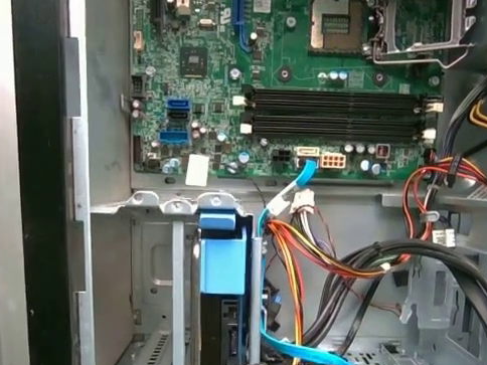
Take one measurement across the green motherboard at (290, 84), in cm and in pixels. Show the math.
Real size ≈ 24.2 cm
Endpoints: (131, 82), (439, 87)
Size in the image = √((439 − 131)² + (87 − 82)²) = 308 px
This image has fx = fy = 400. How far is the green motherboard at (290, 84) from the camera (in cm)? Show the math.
Distance from the camera = focal length × real size ÷ size in the image = 400 × 24.2 ÷ 308 = 31.4 cm
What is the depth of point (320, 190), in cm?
33.6
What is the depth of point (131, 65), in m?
0.310
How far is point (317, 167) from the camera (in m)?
0.318
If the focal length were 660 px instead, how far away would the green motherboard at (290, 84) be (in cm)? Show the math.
Distance from the camera = focal length × real size ÷ size in the image = 660 × 24.2 ÷ 308 = 51.9 cm
